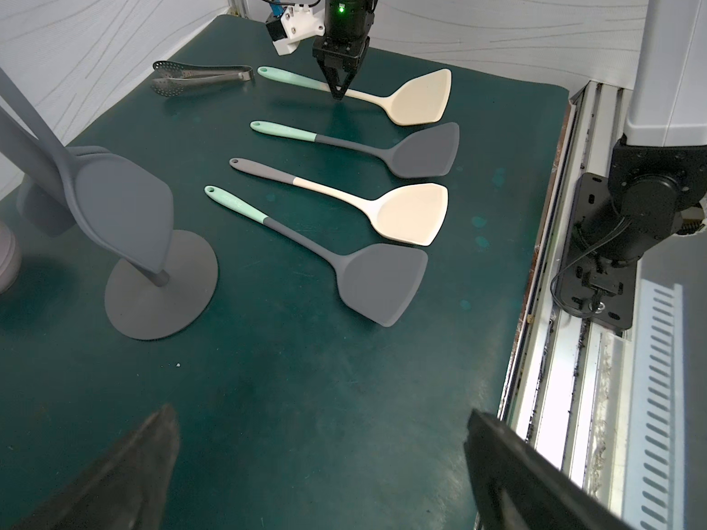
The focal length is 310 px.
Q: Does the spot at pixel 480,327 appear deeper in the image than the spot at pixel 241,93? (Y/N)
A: N
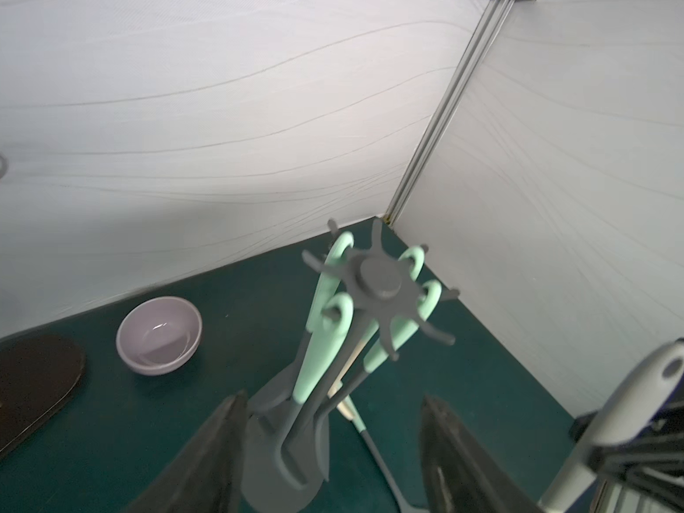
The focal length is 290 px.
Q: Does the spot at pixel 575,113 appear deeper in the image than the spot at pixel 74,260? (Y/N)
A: Y
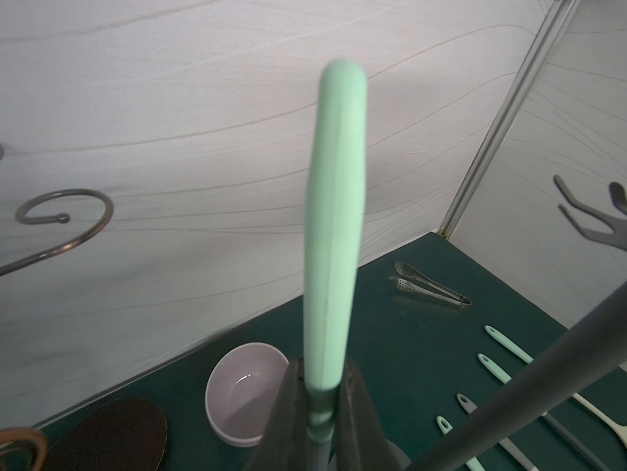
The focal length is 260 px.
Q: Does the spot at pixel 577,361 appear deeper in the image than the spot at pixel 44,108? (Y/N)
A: N
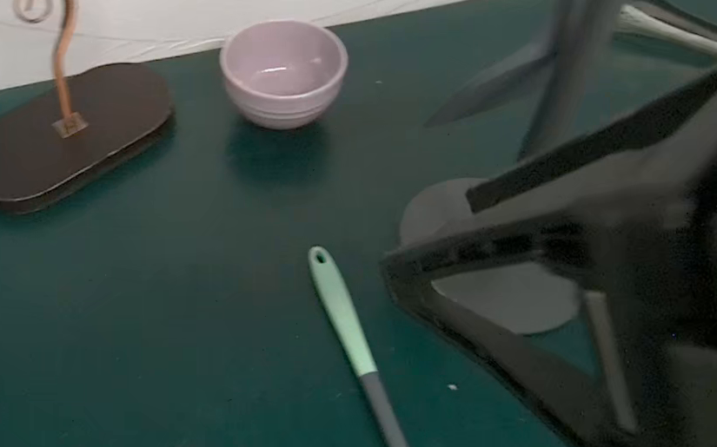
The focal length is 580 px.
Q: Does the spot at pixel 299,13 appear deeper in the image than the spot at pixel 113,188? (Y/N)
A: Y
